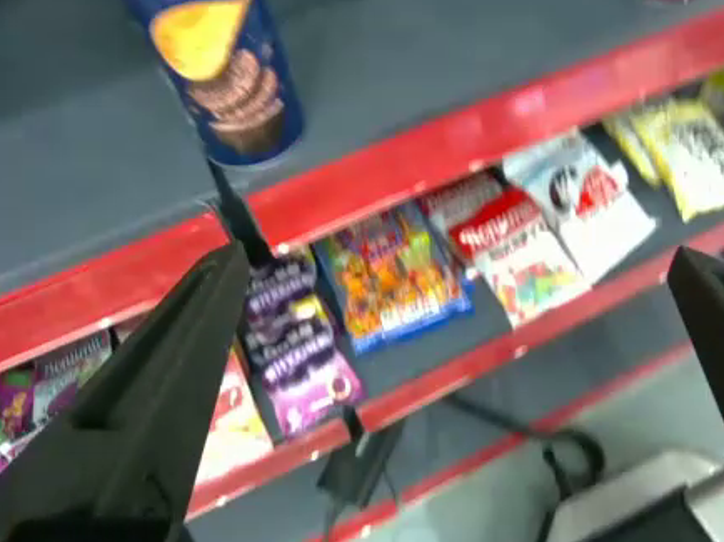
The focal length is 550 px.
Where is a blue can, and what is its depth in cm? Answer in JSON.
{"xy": [206, 19], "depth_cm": 24.1}
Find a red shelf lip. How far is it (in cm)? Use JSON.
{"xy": [461, 142], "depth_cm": 34.2}
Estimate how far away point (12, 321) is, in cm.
29.9
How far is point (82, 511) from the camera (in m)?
0.065
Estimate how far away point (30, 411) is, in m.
0.684
